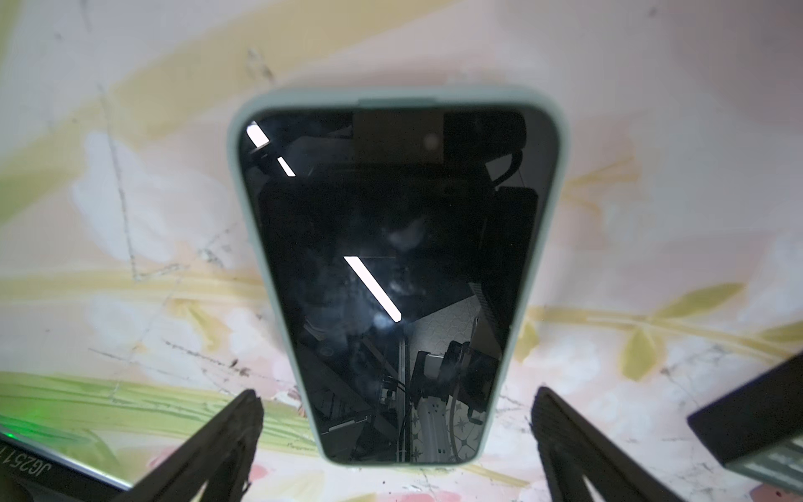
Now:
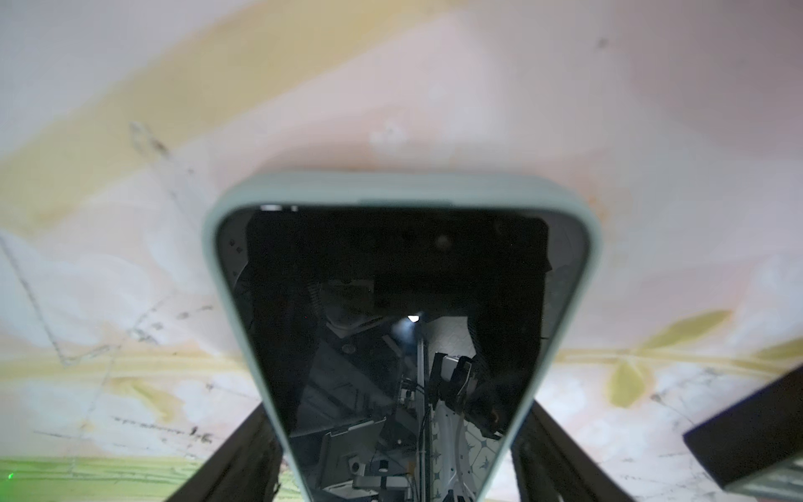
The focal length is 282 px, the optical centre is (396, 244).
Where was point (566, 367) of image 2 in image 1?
[585, 329]
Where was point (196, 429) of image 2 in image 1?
[236, 362]
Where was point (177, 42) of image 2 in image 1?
out of view
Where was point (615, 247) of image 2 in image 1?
[643, 208]
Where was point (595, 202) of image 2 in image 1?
[630, 162]
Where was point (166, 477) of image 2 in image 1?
[197, 412]
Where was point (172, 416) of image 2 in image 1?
[218, 345]
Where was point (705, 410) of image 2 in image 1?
[711, 391]
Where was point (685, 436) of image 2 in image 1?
[689, 418]
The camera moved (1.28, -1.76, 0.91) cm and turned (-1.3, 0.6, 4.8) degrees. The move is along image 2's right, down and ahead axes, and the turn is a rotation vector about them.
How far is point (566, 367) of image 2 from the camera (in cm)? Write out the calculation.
Match in image 1: (585, 329)
Lens distortion: small, but non-square pixels can throw off triangulation
Estimated depth ≈ 9.4 cm
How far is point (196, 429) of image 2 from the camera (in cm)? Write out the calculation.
Match in image 1: (236, 362)
Lens distortion: small, but non-square pixels can throw off triangulation
Estimated depth ≈ 10.6 cm
